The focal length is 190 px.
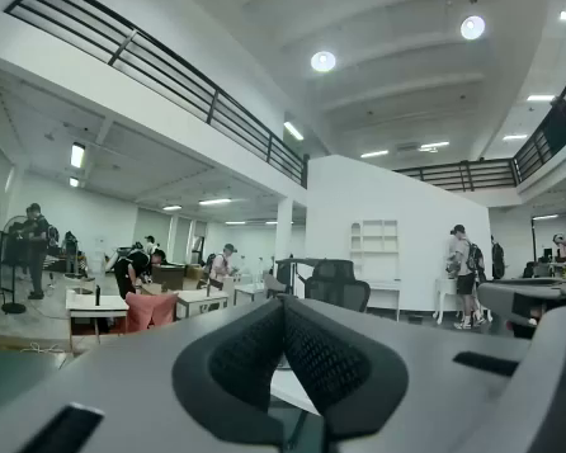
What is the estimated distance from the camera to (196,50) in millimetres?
2606

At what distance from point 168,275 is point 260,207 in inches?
146.64

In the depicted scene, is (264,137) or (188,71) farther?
(264,137)

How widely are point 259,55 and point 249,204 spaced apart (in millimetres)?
4475

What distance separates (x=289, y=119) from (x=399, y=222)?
4.457 m

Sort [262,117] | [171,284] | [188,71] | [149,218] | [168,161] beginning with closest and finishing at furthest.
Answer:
1. [188,71]
2. [168,161]
3. [262,117]
4. [171,284]
5. [149,218]

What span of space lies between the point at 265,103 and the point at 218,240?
5570 millimetres

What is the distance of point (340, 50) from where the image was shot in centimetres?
407.4

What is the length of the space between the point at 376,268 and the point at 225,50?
6.094 meters

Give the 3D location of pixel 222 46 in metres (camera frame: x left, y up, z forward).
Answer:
(1.338, 3.917, 3.056)

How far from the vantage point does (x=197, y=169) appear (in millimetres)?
3835

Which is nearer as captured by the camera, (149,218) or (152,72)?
(152,72)

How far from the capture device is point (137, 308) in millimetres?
2187

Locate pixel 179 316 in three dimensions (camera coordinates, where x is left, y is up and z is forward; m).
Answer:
(1.667, -1.505, 2.831)

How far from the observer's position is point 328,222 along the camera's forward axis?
16.381 feet

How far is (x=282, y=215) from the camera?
464.0 centimetres

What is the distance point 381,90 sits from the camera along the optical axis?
5118 mm

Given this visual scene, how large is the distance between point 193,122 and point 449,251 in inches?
222.51

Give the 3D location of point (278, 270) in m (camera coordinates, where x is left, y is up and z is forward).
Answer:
(0.087, -0.884, 3.811)

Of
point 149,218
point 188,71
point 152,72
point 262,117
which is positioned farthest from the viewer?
point 149,218

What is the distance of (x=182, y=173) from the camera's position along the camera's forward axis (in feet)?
13.188

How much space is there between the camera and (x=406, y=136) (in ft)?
20.306

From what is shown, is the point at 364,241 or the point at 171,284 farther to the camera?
the point at 171,284
